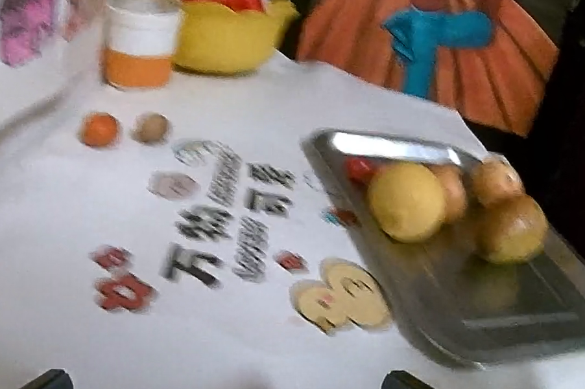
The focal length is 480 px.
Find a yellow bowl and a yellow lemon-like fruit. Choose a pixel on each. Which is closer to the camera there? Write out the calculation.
Yellow bowl: pixel (220, 41), depth ≈ 54.0 cm
Yellow lemon-like fruit: pixel (404, 196), depth ≈ 31.2 cm
Depths: 31.2 < 54.0
Closer to the camera: yellow lemon-like fruit
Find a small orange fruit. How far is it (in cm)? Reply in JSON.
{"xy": [101, 129], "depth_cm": 37.5}
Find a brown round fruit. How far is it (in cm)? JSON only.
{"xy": [512, 228], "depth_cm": 30.6}
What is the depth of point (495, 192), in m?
0.378
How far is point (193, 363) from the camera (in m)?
0.221
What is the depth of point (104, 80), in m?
0.516
